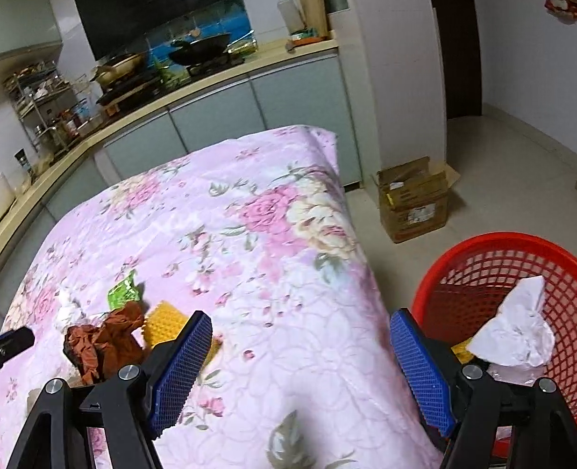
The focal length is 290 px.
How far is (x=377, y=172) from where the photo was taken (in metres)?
1.093

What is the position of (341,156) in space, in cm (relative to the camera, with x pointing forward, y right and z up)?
(132.9, 25.0, 37.2)

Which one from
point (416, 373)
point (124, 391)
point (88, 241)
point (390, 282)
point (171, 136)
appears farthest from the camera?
point (171, 136)

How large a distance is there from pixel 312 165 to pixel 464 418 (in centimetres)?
36.1

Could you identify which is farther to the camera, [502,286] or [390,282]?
[390,282]

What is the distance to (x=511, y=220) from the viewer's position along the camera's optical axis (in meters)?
1.009

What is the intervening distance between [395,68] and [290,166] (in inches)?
29.41

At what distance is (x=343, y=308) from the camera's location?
20.4 cm

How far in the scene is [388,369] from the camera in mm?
170

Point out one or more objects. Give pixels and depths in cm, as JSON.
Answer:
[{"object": "kitchen counter", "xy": [210, 79], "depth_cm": 101.4}, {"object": "crumpled white paper", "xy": [516, 332], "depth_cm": 19.9}, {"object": "cardboard box", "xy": [415, 205], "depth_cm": 102.3}]

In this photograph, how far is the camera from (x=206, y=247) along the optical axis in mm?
305

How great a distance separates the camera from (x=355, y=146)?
1300 mm

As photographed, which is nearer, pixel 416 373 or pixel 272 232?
pixel 416 373

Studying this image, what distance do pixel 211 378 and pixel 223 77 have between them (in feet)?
3.706

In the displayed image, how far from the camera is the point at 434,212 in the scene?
3.461 ft

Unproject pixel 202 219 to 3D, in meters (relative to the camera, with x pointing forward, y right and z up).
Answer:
(0.352, -0.108, 0.020)

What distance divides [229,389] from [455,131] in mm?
2121

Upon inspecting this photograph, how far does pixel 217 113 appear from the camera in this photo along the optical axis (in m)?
1.101
